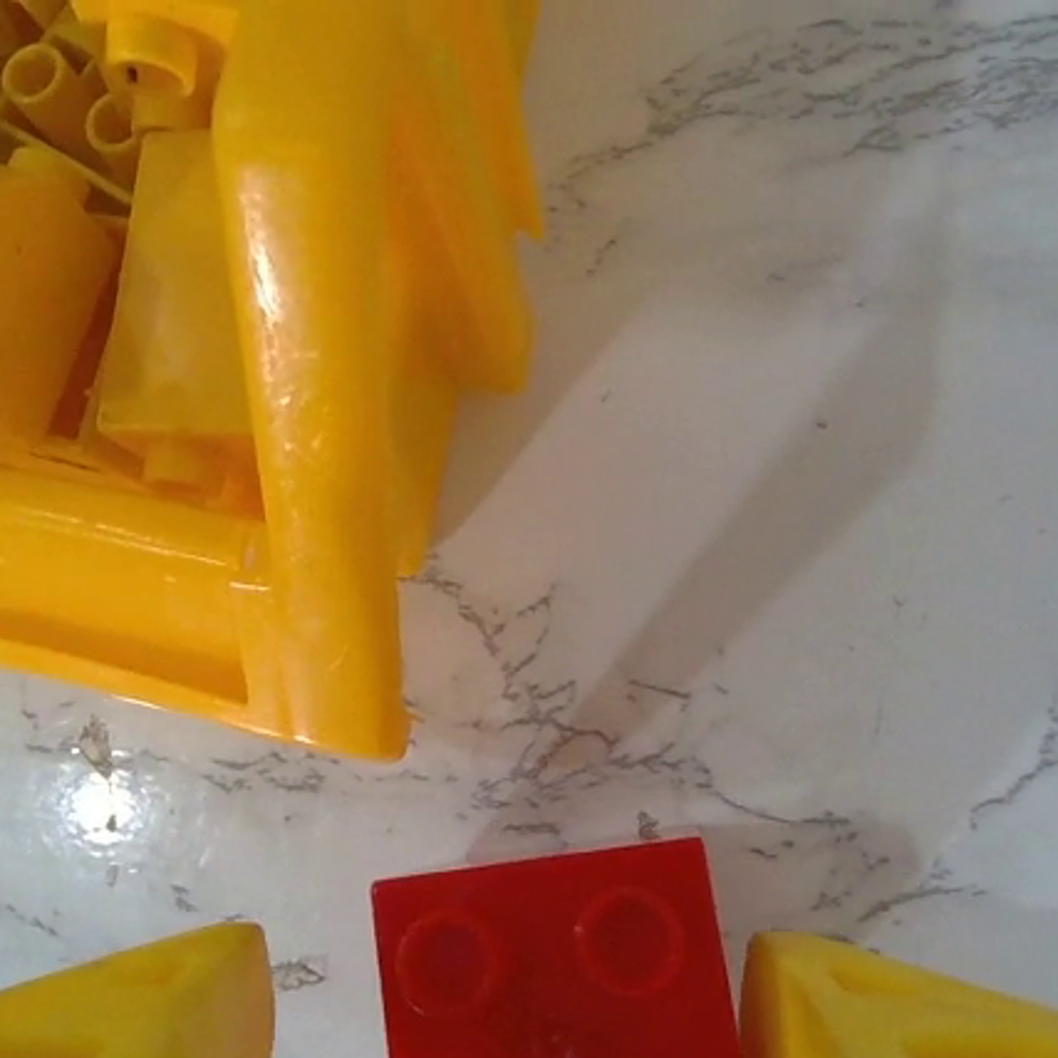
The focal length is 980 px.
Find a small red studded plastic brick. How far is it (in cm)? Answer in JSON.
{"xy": [556, 989], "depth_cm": 8.5}
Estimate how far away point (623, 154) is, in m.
0.144
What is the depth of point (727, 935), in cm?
12.1
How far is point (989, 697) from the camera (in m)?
0.121
